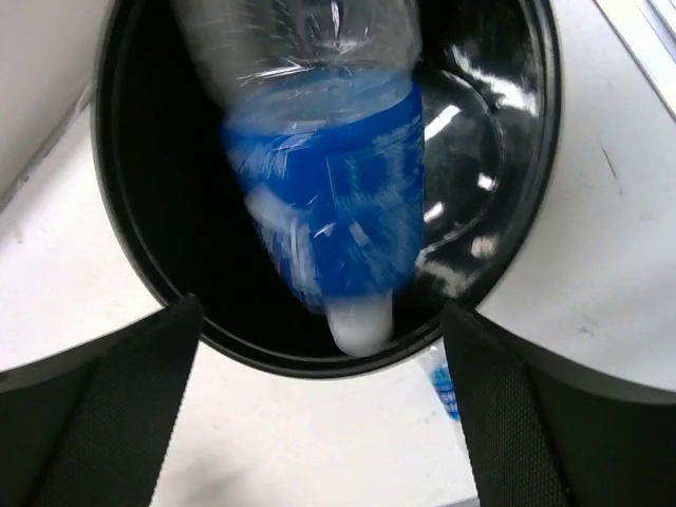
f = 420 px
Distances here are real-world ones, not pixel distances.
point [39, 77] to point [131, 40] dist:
40.8 cm
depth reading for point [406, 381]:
47.9 cm
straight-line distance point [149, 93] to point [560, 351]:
42.1 cm
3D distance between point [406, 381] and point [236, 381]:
24.4 cm
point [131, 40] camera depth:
23.9 cm
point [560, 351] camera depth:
40.9 cm
